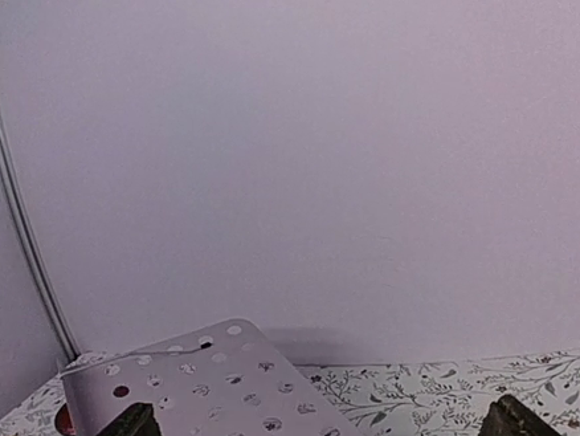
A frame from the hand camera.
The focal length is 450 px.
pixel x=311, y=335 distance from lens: 73.8 cm
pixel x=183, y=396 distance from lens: 47.3 cm
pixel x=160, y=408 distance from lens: 45.8 cm
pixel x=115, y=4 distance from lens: 66.6 cm
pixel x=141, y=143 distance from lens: 73.4 cm
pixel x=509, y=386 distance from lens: 56.0 cm
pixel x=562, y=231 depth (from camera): 53.9 cm
